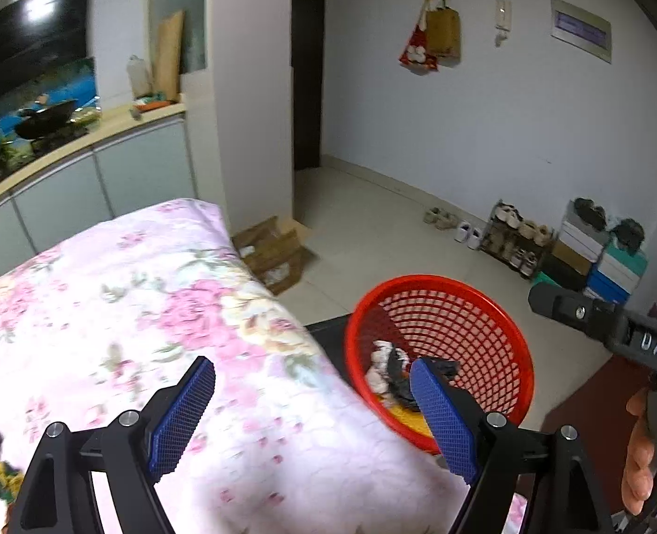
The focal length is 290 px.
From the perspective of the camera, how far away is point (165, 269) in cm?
28.2

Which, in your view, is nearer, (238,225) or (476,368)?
(476,368)

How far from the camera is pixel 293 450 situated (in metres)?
0.16

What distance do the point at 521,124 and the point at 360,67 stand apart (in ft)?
3.87

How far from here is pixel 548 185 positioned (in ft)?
4.21

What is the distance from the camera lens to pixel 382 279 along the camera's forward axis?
1320mm

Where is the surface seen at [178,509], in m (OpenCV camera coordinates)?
(-0.092, 0.151, 0.113)

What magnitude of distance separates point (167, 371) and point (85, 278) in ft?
0.64

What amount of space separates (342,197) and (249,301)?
177.3 centimetres

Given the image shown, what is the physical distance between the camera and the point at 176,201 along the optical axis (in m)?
0.41

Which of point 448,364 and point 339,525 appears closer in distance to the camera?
point 339,525

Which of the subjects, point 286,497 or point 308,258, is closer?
point 286,497

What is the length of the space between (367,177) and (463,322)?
2050 mm

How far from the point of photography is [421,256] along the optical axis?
1483 millimetres

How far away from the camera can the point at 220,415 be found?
6.71 inches

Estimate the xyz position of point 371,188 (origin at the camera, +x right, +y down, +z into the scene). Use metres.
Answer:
(0.328, -0.596, 2.115)

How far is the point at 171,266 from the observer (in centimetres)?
28.7

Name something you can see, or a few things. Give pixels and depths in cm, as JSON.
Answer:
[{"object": "bedcover", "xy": [133, 312], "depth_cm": 23.2}]
